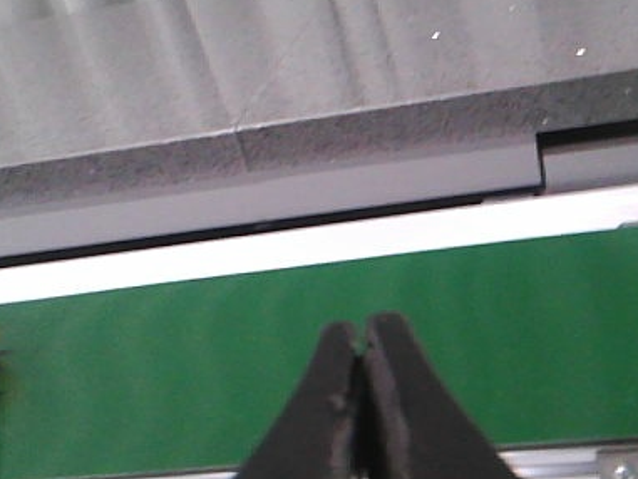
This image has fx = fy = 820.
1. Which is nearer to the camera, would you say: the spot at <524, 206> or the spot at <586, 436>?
the spot at <586, 436>
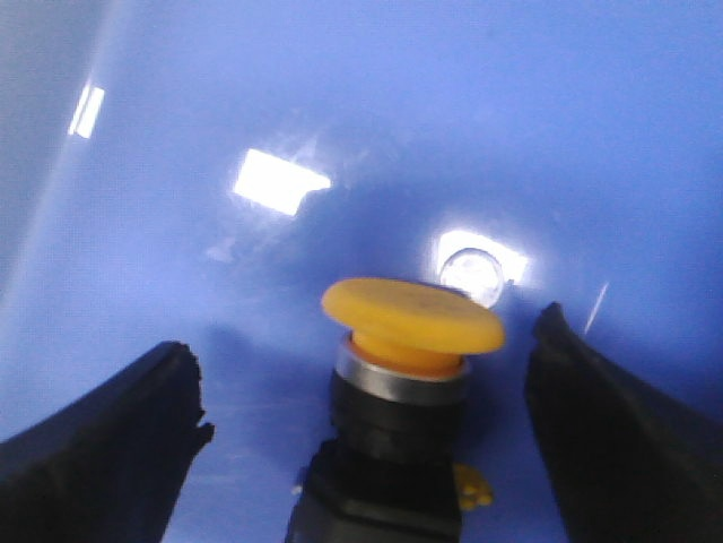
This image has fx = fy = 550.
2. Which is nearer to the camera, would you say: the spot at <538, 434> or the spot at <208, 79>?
the spot at <538, 434>
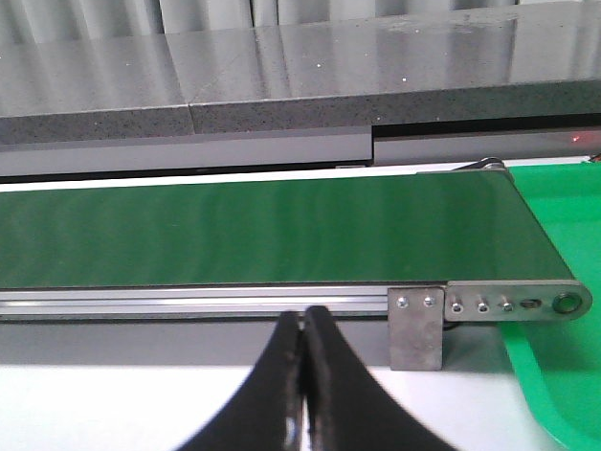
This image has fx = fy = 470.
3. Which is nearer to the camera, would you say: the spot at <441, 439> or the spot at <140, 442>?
the spot at <441, 439>
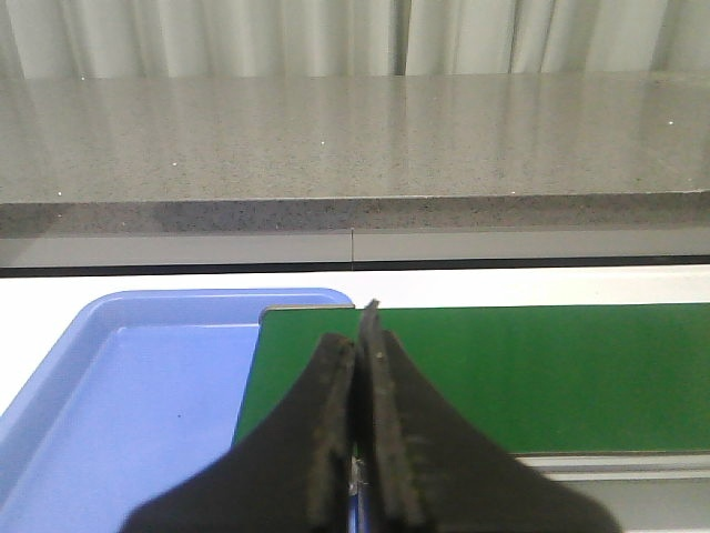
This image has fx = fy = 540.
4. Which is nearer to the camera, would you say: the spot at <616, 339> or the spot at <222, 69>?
the spot at <616, 339>
